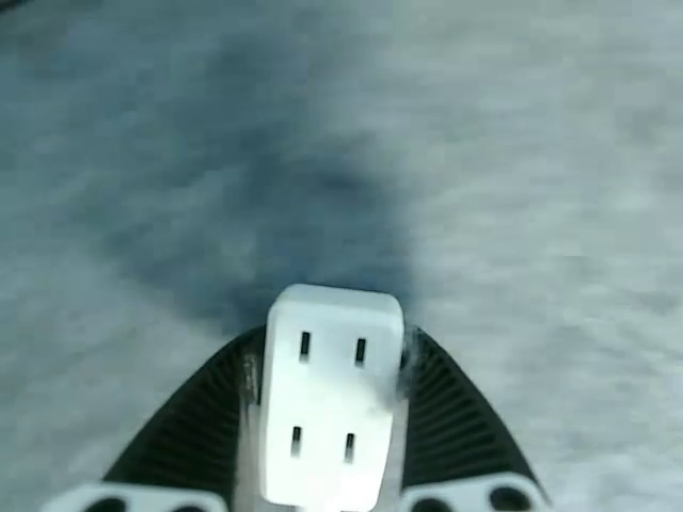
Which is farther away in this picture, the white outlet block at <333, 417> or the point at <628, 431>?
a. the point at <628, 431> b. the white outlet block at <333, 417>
a. the point at <628, 431>
